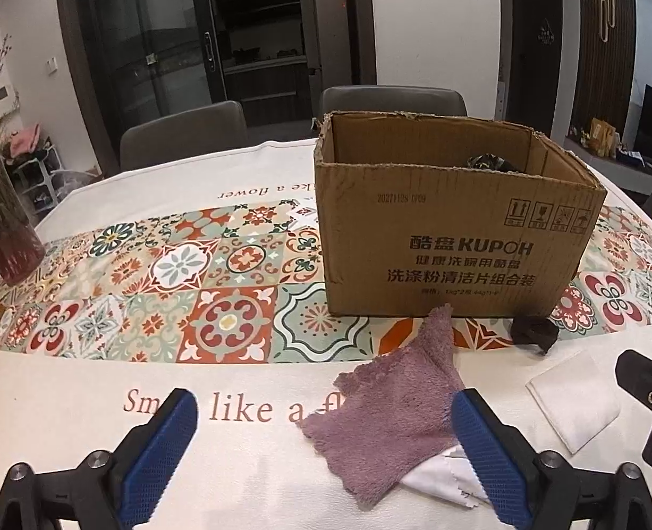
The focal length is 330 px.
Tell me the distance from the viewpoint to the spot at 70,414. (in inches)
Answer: The spot at 70,414 sits about 9.0 inches away.
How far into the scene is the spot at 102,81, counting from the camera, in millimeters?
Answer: Approximately 1309 millimeters.
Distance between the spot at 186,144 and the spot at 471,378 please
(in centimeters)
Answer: roughly 80.8 centimeters
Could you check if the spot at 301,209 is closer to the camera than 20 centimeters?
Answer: No
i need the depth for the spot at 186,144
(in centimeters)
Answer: Looks like 75.0 centimeters.
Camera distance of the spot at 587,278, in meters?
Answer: It's roughly 0.320 meters from the lens.
